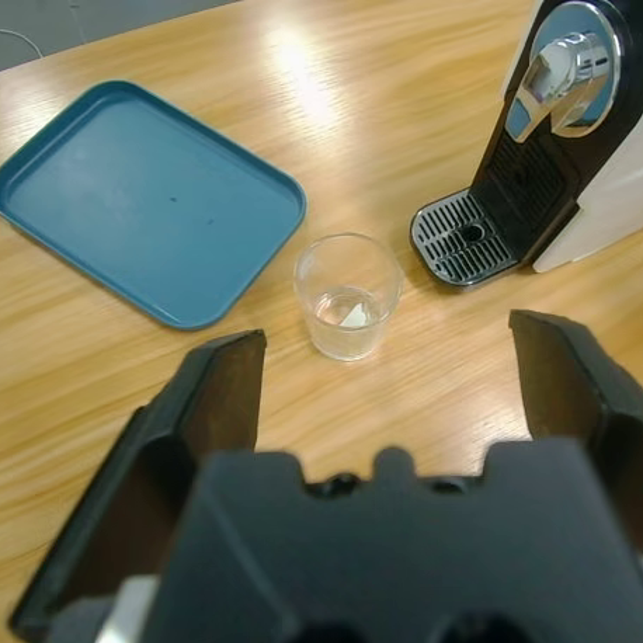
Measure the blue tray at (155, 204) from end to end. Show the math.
Actual size ≈ 23.7 cm
Edge pixels: (42, 129), (258, 271)
Size in the image = √((258 − 42)² + (271 − 129)²) = 258 px
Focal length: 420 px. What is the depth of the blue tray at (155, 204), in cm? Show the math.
Distance = focal length × actual size ÷ size in the image = 420 × 23.7 ÷ 258 = 38.6 cm
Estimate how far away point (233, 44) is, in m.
0.424
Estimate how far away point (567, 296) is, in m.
0.382
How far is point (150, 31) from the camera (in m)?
0.418
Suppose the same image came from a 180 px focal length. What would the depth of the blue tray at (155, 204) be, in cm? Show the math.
Distance = focal length × actual size ÷ size in the image = 180 × 23.7 ÷ 258 = 16.5 cm
